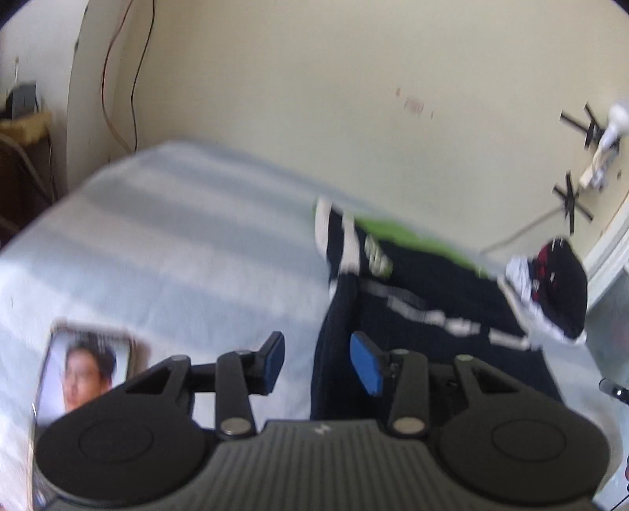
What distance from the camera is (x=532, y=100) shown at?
0.420 metres

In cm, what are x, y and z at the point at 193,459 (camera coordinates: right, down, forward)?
(-2.5, 3.8, 4.4)

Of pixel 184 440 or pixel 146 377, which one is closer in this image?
pixel 184 440

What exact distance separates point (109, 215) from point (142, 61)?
14.63 inches

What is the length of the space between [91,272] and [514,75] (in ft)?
2.419

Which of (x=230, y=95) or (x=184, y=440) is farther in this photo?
(x=230, y=95)

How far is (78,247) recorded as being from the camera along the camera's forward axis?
215 millimetres

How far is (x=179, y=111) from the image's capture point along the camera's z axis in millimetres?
458

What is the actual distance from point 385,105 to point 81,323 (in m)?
0.545

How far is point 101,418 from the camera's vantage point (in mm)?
48

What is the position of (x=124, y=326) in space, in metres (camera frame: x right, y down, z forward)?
(-0.155, 0.048, 0.189)

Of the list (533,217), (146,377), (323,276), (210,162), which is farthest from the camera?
(533,217)

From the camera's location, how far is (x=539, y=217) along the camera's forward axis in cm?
58.7

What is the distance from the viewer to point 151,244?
263mm

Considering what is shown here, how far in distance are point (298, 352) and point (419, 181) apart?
1.490 ft

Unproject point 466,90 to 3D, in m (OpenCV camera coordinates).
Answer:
(0.278, -0.334, 0.434)

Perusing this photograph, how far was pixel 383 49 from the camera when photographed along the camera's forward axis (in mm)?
402

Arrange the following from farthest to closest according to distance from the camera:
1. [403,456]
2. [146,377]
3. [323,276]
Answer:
[323,276] > [146,377] > [403,456]

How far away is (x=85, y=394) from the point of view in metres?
0.129

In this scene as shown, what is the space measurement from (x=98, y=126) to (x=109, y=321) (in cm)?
46.6

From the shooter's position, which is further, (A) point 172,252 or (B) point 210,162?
(B) point 210,162

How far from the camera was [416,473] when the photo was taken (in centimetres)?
4.2

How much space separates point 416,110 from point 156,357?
0.546 meters
